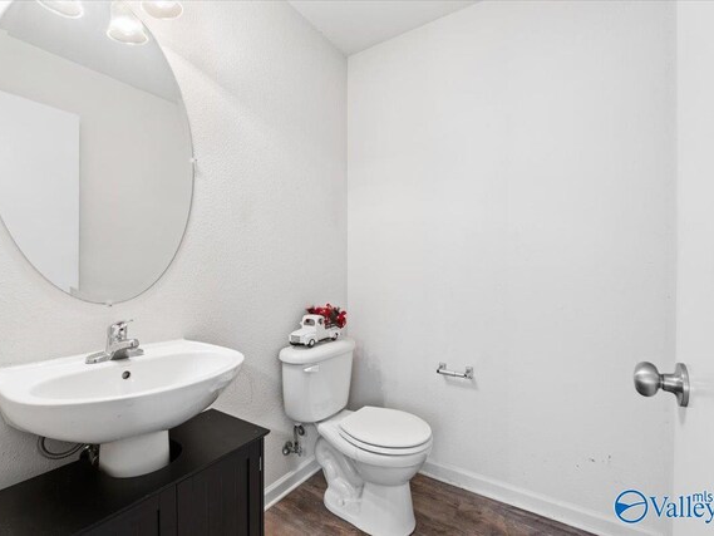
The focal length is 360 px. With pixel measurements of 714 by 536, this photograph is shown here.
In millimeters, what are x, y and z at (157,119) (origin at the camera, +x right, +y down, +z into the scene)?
(-719, -532, 1262)

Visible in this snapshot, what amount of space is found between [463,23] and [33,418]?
2319 mm

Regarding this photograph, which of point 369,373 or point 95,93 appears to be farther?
point 369,373

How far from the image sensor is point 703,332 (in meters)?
0.57

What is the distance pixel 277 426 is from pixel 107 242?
3.72ft

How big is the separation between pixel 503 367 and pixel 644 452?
587 mm

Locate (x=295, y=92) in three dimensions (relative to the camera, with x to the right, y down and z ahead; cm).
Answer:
(-33, -92, 188)

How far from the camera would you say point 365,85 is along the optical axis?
2.21m

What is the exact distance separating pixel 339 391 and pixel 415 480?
65cm

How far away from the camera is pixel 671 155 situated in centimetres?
144

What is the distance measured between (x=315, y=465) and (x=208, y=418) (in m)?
0.97

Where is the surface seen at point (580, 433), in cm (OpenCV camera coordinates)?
(97, 73, 162)

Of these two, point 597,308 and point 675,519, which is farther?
point 597,308

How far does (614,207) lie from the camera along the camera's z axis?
1561mm

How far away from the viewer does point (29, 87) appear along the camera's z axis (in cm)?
97

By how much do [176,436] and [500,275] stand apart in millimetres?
1526

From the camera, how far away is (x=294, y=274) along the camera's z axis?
1864 millimetres

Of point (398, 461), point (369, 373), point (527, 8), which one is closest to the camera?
point (398, 461)

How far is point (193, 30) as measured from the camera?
1.37 m

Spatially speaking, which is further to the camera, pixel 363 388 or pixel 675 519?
pixel 363 388

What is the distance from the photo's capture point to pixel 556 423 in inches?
65.4

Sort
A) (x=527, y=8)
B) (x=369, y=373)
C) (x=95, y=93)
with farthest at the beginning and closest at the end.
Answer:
(x=369, y=373) → (x=527, y=8) → (x=95, y=93)

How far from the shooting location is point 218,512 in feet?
3.29
